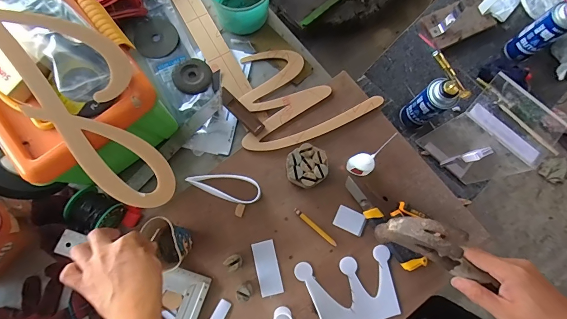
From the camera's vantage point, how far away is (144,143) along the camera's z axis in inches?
17.92

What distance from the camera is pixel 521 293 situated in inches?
14.59

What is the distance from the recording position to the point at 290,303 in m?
0.57

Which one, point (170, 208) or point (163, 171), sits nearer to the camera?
point (163, 171)

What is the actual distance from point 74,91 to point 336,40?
47.20 inches

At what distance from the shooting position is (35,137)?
0.46m

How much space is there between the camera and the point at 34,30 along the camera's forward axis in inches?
17.17

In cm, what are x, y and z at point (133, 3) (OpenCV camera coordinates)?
(-30.1, -31.3, 66.2)

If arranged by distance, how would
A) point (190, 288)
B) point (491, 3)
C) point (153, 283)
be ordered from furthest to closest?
1. point (491, 3)
2. point (190, 288)
3. point (153, 283)

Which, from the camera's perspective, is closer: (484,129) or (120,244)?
(120,244)

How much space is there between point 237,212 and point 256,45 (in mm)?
341

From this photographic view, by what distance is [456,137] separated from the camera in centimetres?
68.6

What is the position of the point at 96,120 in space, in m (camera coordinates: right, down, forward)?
(-0.252, -0.052, 0.445)

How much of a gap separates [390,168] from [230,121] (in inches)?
12.57

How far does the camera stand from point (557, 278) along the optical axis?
1332 mm

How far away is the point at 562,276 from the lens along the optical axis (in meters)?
1.33

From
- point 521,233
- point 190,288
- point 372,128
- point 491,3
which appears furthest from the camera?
point 521,233

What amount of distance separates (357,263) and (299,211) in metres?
0.14

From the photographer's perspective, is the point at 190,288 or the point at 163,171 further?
the point at 190,288

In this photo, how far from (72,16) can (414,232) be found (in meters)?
0.54

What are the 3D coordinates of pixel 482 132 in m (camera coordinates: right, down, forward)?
(0.371, -0.050, 0.615)

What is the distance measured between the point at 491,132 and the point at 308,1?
3.281ft

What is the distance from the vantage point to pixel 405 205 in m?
0.59
